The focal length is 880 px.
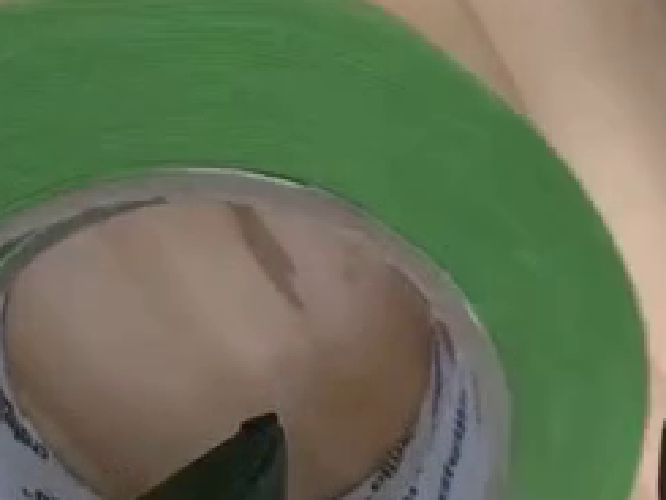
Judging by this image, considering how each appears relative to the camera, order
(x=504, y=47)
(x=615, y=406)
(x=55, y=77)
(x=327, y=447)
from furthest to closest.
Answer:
(x=327, y=447), (x=504, y=47), (x=615, y=406), (x=55, y=77)

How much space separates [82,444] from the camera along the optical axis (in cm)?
16.6

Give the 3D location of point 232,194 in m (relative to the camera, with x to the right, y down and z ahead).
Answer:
(-0.011, -0.006, 0.102)

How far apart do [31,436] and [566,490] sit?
0.097 meters

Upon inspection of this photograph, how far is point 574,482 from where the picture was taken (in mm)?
119

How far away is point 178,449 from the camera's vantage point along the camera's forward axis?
16.9 cm

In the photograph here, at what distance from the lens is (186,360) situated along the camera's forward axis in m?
0.161

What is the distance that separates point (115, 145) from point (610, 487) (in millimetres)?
80

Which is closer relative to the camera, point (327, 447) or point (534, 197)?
point (534, 197)

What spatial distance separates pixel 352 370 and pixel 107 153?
0.263ft

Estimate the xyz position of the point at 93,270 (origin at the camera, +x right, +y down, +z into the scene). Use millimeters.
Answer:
(-40, 4, 153)

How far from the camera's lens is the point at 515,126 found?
0.100 metres

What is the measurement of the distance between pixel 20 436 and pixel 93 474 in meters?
0.018

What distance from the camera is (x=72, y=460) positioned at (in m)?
0.167

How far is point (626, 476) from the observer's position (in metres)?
0.119

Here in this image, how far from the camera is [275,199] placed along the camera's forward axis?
0.102 metres

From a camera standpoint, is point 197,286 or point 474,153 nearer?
point 474,153
